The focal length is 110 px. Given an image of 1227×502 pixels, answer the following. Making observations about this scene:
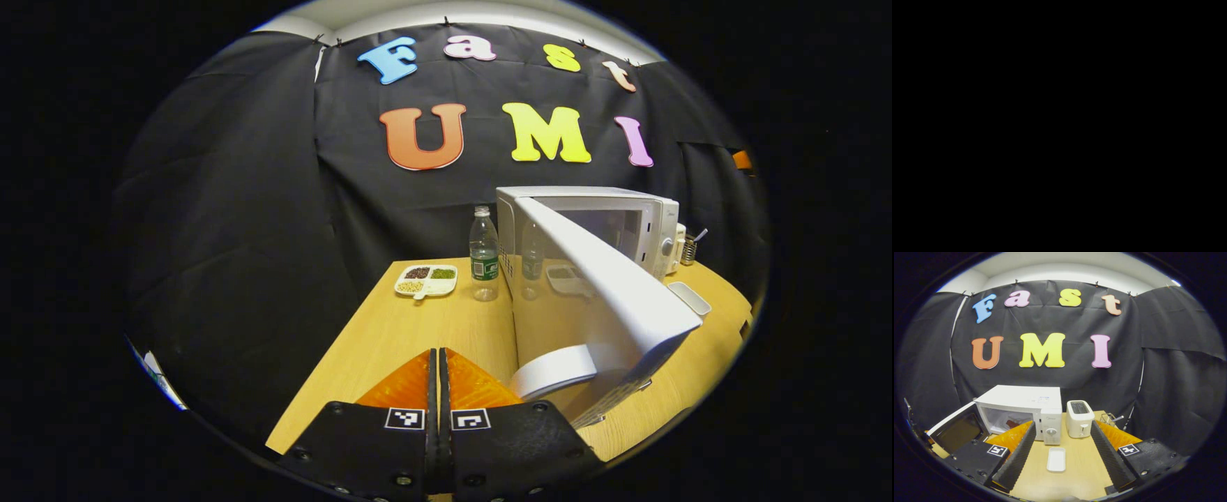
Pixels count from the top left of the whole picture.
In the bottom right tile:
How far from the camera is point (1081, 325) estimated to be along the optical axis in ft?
2.59

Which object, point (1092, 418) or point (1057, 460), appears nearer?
point (1057, 460)

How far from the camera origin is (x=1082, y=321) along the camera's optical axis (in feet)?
2.57

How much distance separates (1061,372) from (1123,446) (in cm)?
78.8

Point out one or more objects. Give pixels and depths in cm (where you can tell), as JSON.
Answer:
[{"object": "small white tray", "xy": [1056, 459], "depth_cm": 33.8}, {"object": "white toaster", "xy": [1079, 418], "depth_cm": 46.9}, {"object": "wooden table", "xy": [1079, 474]}, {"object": "microwave", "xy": [1023, 401], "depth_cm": 44.7}, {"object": "wire basket", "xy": [1109, 418]}]

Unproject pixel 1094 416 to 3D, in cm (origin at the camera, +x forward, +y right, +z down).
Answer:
(48.2, 16.2, 21.2)

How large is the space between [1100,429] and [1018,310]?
1002mm

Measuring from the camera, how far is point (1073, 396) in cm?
87.4

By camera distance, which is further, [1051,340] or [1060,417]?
[1051,340]

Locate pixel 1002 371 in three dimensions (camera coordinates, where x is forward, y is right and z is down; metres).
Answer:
(0.804, -0.466, -0.051)

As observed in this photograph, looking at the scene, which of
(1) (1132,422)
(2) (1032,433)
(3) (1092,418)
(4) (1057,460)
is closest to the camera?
(2) (1032,433)

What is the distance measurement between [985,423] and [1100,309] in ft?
4.00

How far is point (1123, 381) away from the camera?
0.86m

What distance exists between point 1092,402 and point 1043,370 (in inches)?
19.69

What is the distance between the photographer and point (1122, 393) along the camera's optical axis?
878 millimetres

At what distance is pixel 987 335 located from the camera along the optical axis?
732 millimetres

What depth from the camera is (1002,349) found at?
773 millimetres

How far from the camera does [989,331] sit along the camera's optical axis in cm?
72.8
